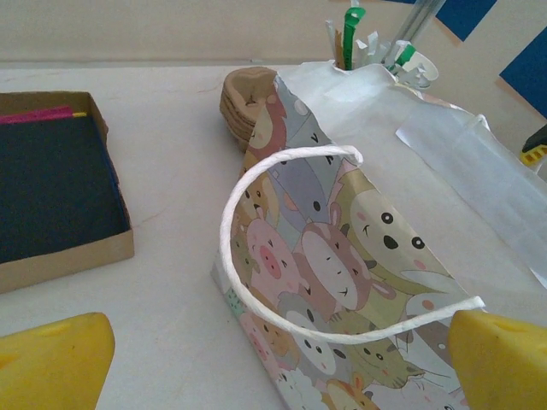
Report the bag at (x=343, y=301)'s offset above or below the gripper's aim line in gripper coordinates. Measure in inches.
down: 2.4 inches
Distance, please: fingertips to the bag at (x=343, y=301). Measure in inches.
about 4.3 inches
